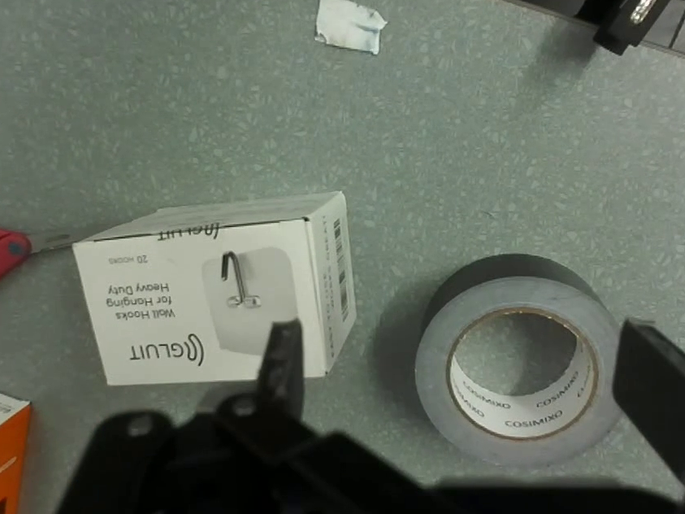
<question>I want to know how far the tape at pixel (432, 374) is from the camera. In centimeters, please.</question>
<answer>34.4 cm</answer>
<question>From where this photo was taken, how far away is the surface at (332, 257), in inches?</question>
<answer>13.2 in</answer>
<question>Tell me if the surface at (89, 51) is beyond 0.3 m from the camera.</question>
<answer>Yes</answer>
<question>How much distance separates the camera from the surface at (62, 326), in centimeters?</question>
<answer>45.5 cm</answer>
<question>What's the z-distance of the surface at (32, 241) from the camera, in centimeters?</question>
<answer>43.5 cm</answer>
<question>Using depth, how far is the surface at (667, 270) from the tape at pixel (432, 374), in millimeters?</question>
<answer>153 mm</answer>
